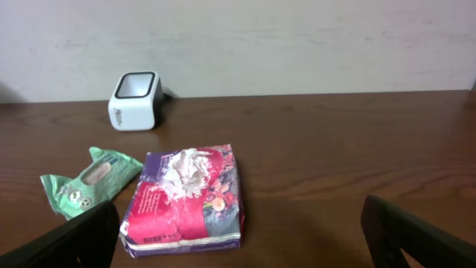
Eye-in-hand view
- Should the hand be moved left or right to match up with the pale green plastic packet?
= left
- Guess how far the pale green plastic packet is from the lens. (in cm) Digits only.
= 28.5
